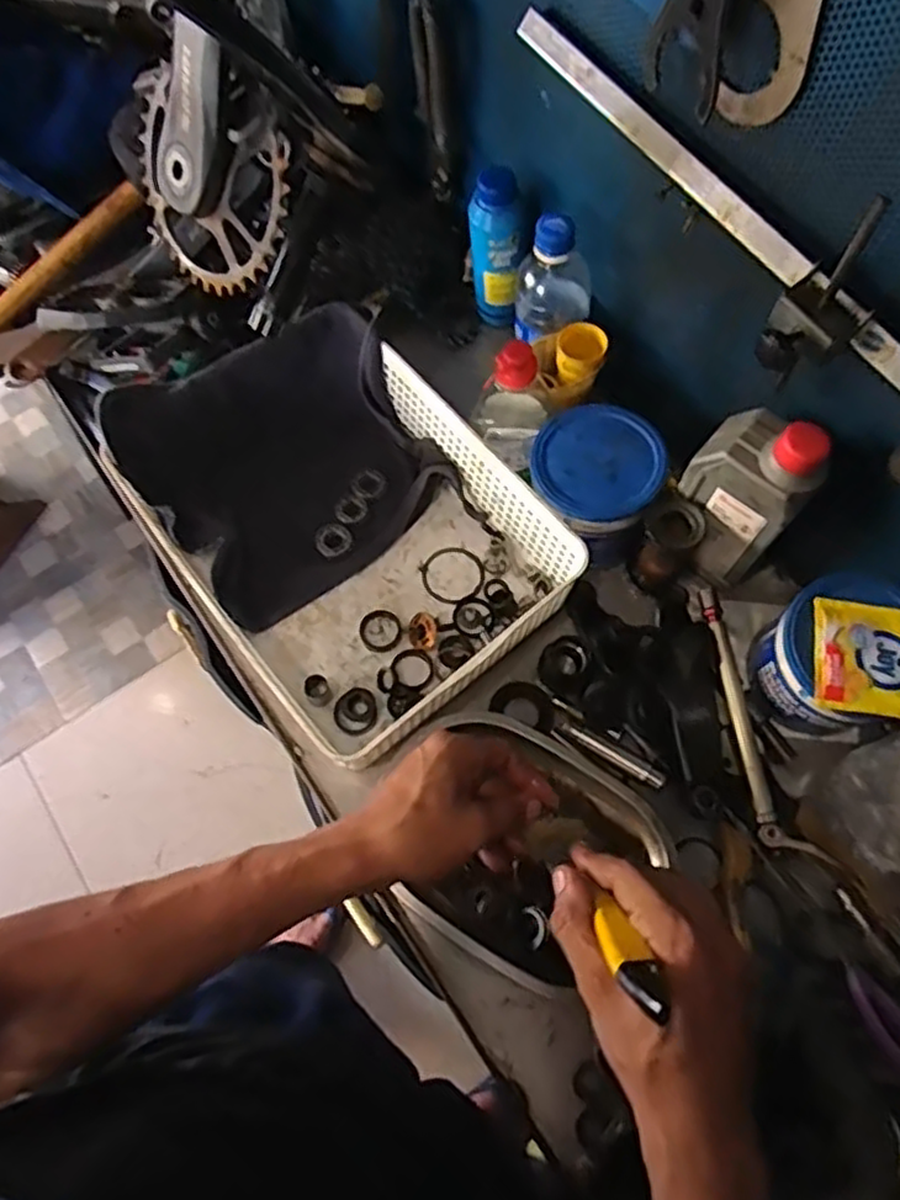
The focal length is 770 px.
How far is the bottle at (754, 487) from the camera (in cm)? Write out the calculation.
Edge pixels: (817, 424), (696, 570)
Physical size: about 14.2 cm
Size in the image = sqrt((817 - 696)^2 + (570 - 424)^2) = 190 px
Depth = focal length * physical size / size in the image = 770 * 14.2 / 190 = 57.5 cm
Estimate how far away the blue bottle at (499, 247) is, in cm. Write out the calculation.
Edge pixels: (495, 165), (495, 327)
Physical size: about 14.5 cm
Size in the image = 327 - 165 = 162 px
Depth = focal length * physical size / size in the image = 770 * 14.5 / 162 = 68.9 cm
